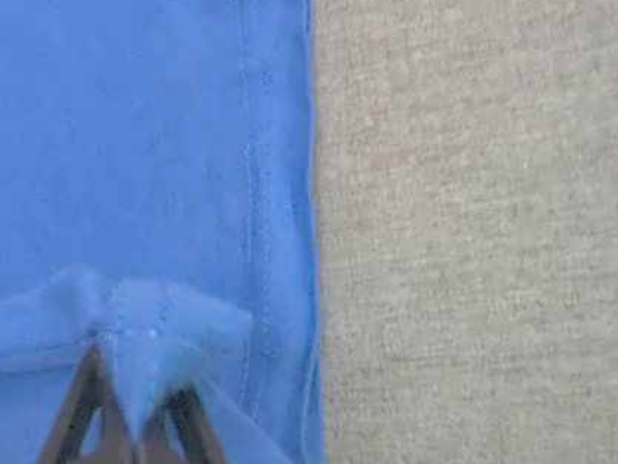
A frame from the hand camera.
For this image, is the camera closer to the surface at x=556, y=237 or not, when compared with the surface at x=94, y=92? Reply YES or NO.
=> YES
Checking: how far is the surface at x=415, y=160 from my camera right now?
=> 6.9 inches
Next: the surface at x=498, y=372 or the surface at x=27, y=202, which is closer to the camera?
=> the surface at x=498, y=372
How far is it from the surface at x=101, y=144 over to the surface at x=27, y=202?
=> 1.0 inches
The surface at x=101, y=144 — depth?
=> 7.6 inches
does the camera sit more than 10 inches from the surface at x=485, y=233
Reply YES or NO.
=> NO
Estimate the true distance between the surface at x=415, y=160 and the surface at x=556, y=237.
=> 1.3 inches
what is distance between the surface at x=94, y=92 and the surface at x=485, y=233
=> 4.2 inches
